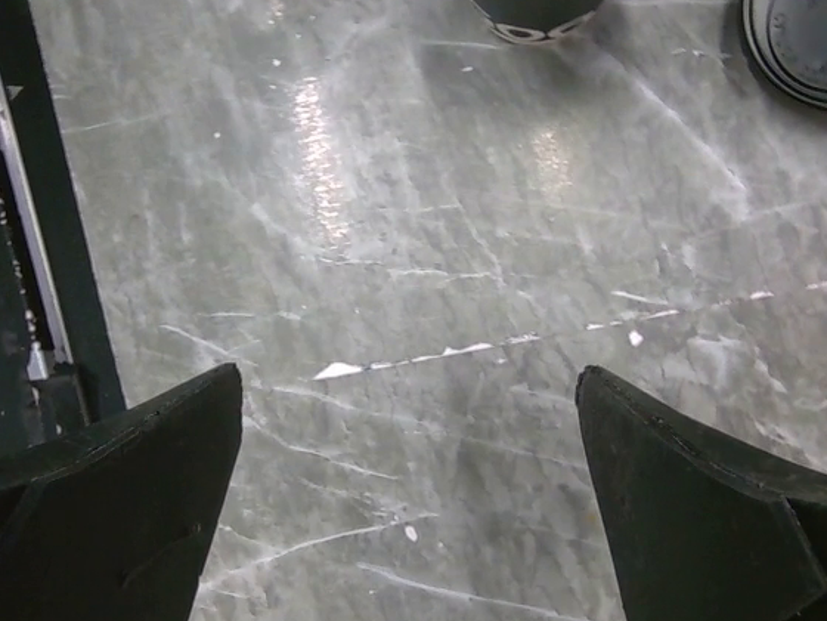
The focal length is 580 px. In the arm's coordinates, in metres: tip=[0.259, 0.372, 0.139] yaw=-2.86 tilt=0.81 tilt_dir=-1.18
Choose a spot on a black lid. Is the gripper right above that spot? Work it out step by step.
Black lid: at (814, 9)
Spot straight below the gripper: (454, 327)
Error right in the picture ≈ 0.149 m
Error up in the picture ≈ 0.132 m
Picture right, in the arm's axes = (cos(yaw), sin(yaw)) = (cos(-2.86), sin(-2.86)) = (-0.961, -0.278)
Picture up, in the arm's axes = (-sin(yaw), cos(yaw)) = (0.278, -0.961)
Move = error right · picture right + error up · picture up = 0.149 · (-0.961, -0.278) + 0.132 · (0.278, -0.961) = (-0.106, -0.168) m
Target = tip + move = (0.259, 0.372) + (-0.106, -0.168) = (0.153, 0.204) m
Distance to move = √((-0.106)² + (-0.168)²) = 0.199 m
Lined up (within 0.02 m)? 0.199 ≥ 0.02, so no
